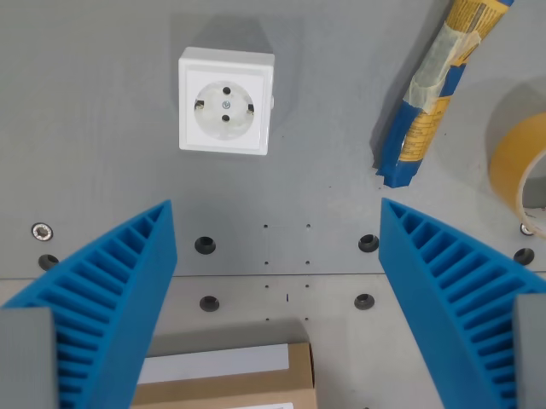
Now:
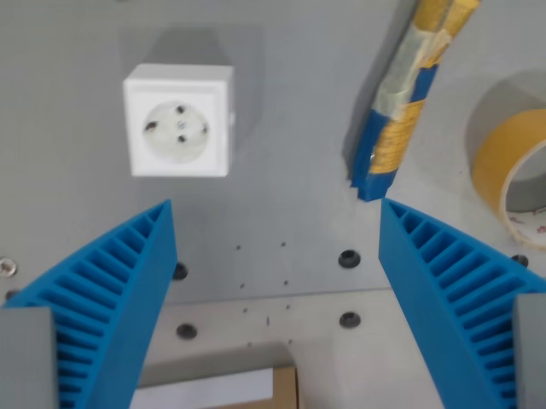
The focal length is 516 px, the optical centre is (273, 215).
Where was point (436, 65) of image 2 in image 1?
[464, 64]
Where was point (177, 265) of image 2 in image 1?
[207, 239]
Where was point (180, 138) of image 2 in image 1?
[224, 117]
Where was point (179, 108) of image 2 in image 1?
[225, 89]
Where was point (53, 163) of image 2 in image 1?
[101, 135]
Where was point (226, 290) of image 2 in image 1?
[250, 266]
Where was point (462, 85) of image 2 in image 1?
[487, 85]
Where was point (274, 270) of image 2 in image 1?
[297, 250]
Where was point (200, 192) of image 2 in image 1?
[235, 172]
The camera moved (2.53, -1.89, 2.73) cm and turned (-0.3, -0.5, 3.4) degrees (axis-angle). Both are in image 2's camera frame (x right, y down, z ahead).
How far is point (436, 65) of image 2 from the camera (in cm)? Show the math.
In image 1: (464, 64)
Lens distortion: small
Without the rotation = (464, 64) rotated by (0.3, 0.5, -3.4) degrees = (460, 49)
Parallax in x = 460 - 436 = 24 px
Pixels from centre = 460 - 273 = 187 px
Depth = (focal length * move right - pixels from centre * move ahead) / parallax = (516 * 2.53 - 187 * 2.73) / 24 = (1305.48 - 510.51) / 24 = 794.97 / 24 = 33.1 cm
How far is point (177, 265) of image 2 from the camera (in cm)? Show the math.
In image 1: (207, 239)
Lens distortion: small
Without the rotation = (207, 239) rotated by (0.3, 0.5, -3.4) degrees = (213, 240)
Parallax in x = 213 - 177 = 36 px
Pixels from centre = 213 - 273 = -60 px
Depth = (focal length * move right - pixels from centre * move ahead) / parallax = (516 * 2.53 - (-60) * 2.73) / 36 = (1305.48 - (-163.8)) / 36 = 1469.28 / 36 = 40.8 cm
